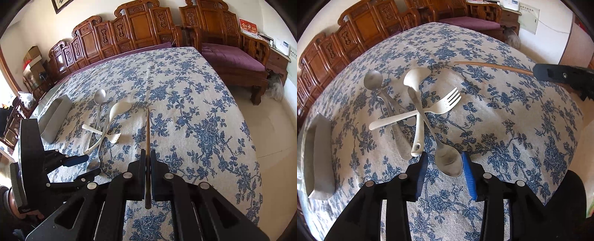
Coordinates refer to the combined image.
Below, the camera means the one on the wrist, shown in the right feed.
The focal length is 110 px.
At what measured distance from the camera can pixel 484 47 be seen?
239mm

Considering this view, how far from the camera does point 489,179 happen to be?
0.07m

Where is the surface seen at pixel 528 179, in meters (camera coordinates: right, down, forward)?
(0.104, 0.066, 0.102)

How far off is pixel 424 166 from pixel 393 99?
0.14 metres

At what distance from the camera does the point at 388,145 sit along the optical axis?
5.78 inches

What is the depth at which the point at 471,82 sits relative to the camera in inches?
7.07

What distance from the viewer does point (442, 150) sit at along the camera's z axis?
0.439 feet

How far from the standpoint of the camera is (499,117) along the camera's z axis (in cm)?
14.5

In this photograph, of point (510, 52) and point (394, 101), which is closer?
point (394, 101)

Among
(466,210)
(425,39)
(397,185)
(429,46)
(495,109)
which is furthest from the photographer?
(425,39)

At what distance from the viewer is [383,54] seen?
308 mm

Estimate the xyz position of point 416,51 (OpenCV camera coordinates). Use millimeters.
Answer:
(-81, -208, 262)

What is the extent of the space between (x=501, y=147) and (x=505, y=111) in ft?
0.18

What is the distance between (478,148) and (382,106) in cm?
17.4

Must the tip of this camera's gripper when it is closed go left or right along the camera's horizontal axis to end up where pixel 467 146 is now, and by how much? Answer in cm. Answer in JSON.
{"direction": "right", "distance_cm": 2.7}

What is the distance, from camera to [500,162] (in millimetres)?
119

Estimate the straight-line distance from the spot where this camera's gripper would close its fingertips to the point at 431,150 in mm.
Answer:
19

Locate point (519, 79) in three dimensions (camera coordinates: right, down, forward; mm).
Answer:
(144, -90, 173)

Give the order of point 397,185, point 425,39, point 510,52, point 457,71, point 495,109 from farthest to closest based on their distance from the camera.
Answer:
point 425,39 > point 510,52 > point 457,71 > point 495,109 > point 397,185

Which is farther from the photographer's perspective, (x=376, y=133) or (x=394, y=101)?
(x=394, y=101)

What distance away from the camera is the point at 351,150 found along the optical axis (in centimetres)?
15.1

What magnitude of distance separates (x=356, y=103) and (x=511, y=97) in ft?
1.02

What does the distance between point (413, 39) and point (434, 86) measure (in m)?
0.30

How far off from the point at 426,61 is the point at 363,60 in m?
0.36

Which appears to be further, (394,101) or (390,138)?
(394,101)

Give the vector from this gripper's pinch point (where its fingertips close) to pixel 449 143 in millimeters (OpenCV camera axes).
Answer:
(5, -14, 8)

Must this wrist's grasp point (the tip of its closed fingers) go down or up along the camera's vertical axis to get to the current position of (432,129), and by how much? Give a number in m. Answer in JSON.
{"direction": "up", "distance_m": 0.030}
